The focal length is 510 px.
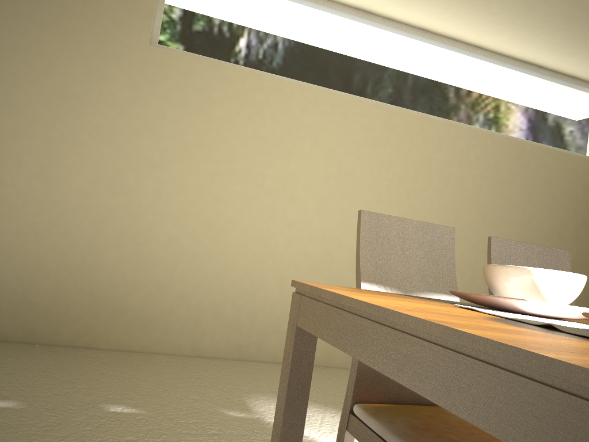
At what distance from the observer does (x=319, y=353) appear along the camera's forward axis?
4075 millimetres

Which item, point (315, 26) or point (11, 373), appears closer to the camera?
point (11, 373)

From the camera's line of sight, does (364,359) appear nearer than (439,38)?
Yes

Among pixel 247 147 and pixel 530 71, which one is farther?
pixel 530 71

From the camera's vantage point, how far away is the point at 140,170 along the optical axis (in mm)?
3674

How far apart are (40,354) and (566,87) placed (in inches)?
203

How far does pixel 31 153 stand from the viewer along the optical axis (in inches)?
136

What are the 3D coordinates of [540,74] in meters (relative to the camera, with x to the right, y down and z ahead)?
(2.40, -1.42, 4.96)

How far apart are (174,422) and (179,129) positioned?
2148 millimetres

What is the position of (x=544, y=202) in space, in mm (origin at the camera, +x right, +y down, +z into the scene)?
(2359, -176, 4804)

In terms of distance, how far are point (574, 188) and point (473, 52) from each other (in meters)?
1.64

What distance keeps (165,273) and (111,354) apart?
25.9 inches

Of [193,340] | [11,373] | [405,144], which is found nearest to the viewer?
[11,373]

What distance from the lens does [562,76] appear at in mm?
5024

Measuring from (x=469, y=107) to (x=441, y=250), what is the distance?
11.4 ft

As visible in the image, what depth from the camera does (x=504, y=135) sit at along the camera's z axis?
480 cm

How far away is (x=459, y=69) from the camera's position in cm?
467

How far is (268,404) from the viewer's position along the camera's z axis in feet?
9.41

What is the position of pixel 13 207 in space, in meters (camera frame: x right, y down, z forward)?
(-1.88, -0.09, 3.42)

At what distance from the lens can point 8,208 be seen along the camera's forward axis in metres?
3.41

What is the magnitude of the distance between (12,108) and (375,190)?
2.75m

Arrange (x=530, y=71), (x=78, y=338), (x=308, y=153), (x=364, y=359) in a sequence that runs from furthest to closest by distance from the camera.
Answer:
1. (x=530, y=71)
2. (x=308, y=153)
3. (x=78, y=338)
4. (x=364, y=359)

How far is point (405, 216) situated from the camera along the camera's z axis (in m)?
4.34
